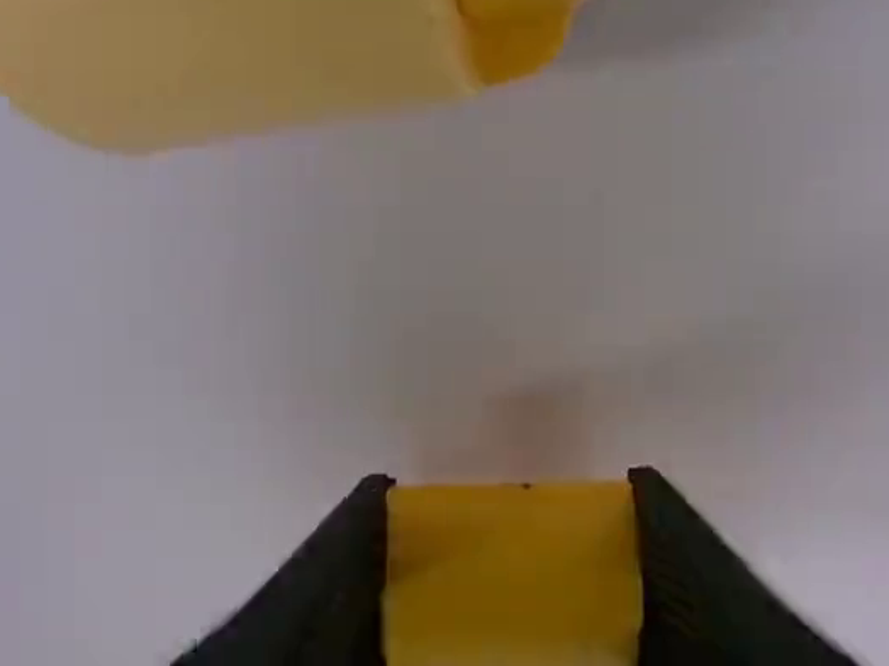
The straight-line distance between the gripper tips and the yellow block @ (513, 599) is 0.018m.
